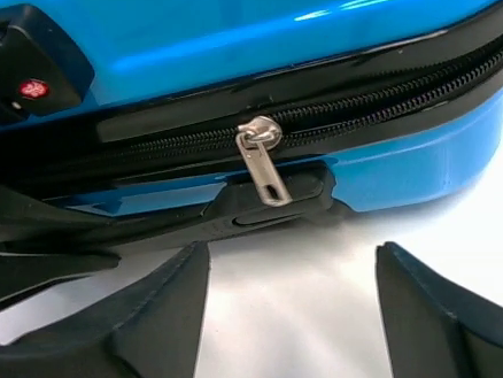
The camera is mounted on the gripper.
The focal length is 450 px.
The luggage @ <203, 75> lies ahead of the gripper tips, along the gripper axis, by 4.9 cm.
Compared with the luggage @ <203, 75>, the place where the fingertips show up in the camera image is lower.
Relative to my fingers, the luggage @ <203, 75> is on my left.
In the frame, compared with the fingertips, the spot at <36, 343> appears lower.
